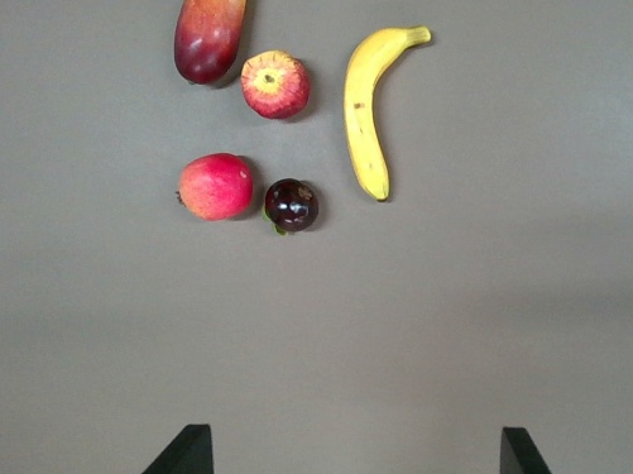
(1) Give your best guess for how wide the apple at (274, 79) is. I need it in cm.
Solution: 6.9 centimetres.
